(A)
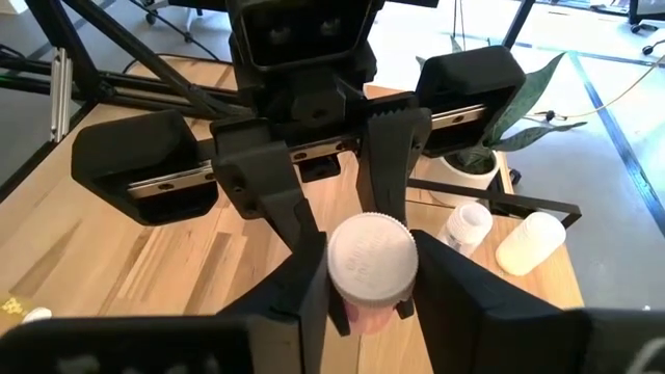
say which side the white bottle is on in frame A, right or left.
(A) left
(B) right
B
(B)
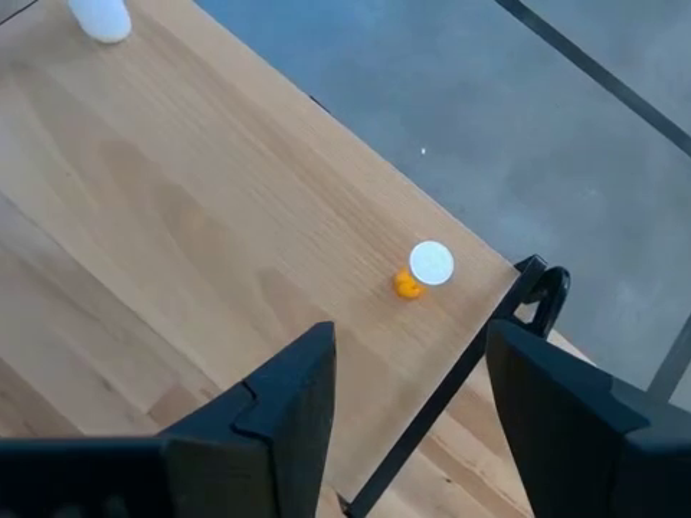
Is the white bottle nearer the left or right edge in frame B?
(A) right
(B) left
B
